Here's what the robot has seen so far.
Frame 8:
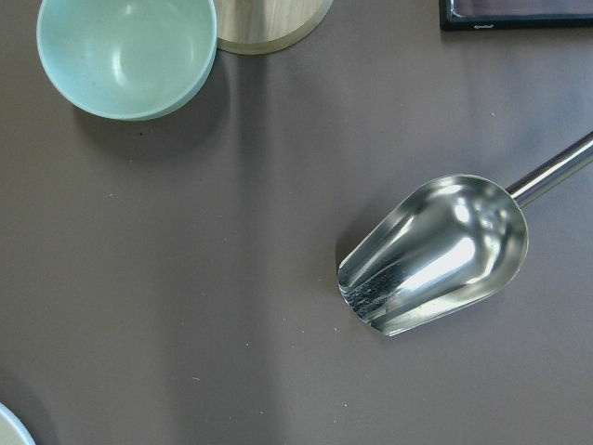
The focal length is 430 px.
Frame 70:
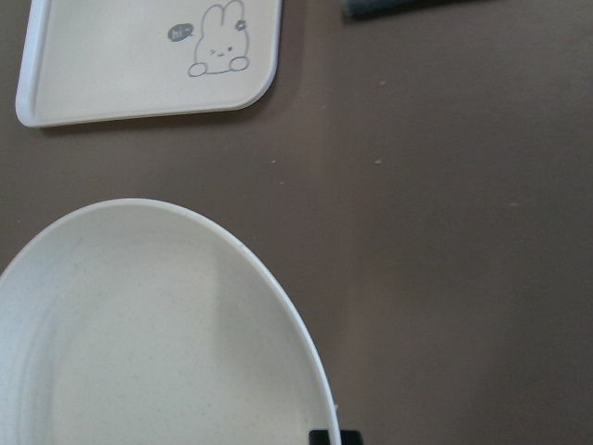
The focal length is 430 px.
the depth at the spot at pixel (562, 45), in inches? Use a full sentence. From the look of it, the spot at pixel (562, 45) is 9.5 in from the camera.
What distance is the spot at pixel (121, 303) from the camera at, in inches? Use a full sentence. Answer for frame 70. Measured from the camera, the spot at pixel (121, 303) is 8.3 in away.
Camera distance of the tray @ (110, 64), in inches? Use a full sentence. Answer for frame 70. The range from the camera to the tray @ (110, 64) is 14.7 in.
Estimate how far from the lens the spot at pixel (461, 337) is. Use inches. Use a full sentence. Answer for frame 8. The spot at pixel (461, 337) has a depth from the camera of 14.1 in.
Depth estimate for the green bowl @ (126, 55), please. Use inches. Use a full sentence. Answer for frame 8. The photo places the green bowl @ (126, 55) at a depth of 14.4 in.
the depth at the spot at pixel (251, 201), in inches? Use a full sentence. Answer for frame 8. The distance between the lens and the spot at pixel (251, 201) is 14.4 in.
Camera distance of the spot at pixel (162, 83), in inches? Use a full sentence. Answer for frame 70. From where the picture was taken, the spot at pixel (162, 83) is about 13.6 in away.
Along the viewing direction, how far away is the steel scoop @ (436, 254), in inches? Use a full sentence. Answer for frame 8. From the lens, the steel scoop @ (436, 254) is about 13.4 in away.
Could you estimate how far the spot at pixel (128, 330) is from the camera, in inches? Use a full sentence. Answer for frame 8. The spot at pixel (128, 330) appears at a camera distance of 14.4 in.
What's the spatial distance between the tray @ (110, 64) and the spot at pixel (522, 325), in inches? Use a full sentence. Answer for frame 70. distance from the tray @ (110, 64) to the spot at pixel (522, 325) is roughly 14.5 in
